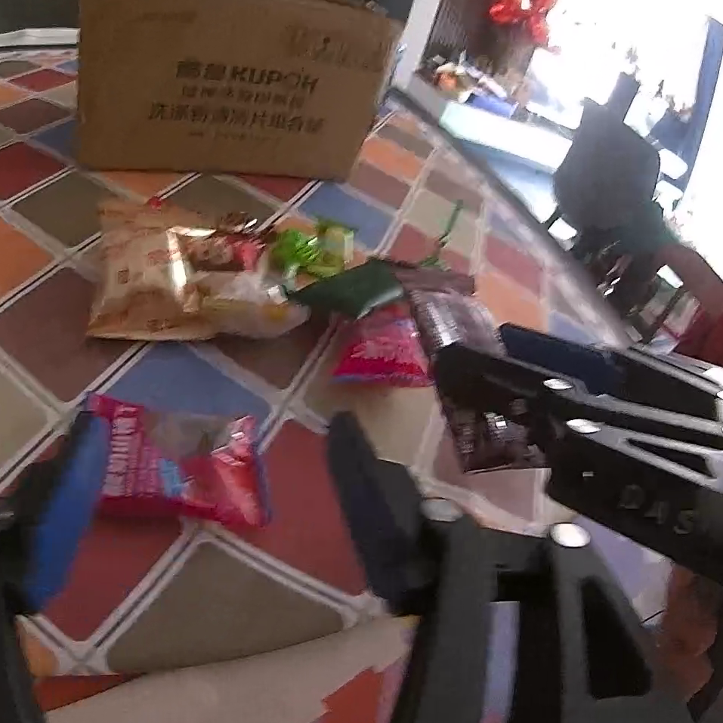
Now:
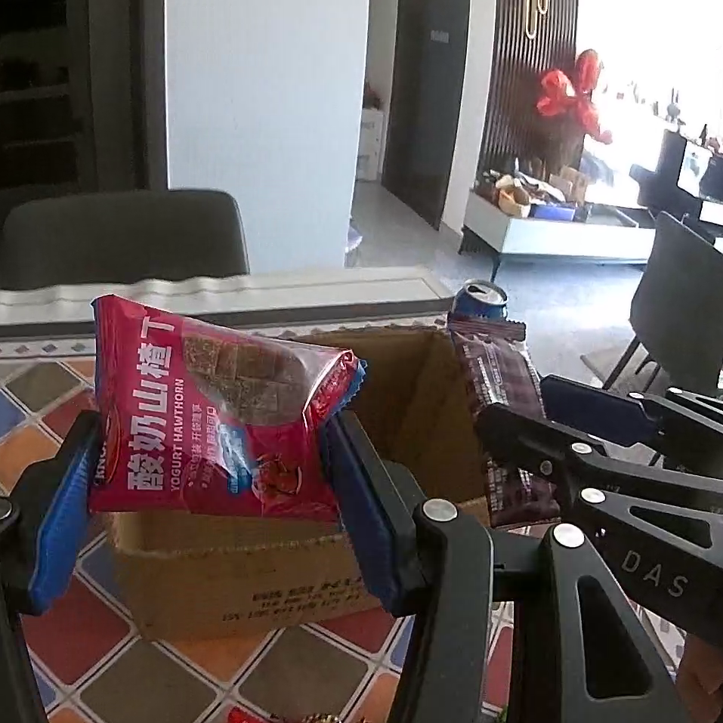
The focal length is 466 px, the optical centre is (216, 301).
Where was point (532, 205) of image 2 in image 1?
[471, 93]
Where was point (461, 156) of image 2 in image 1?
[409, 41]
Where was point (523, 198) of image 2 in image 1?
[463, 85]
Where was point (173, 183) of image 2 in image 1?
hidden
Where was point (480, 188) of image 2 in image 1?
[422, 71]
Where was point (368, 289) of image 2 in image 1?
hidden
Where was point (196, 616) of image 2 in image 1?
[132, 100]
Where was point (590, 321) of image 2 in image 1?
hidden
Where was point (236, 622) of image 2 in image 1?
[162, 129]
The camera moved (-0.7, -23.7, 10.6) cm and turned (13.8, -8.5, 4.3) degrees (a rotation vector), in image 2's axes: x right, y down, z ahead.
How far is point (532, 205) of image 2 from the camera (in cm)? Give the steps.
In image 1: (471, 93)
Lens distortion: too large to triangulate
Depth ≈ 189.5 cm
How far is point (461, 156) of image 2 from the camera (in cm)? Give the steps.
In image 1: (409, 41)
Lens distortion: too large to triangulate
Depth ≈ 234.7 cm
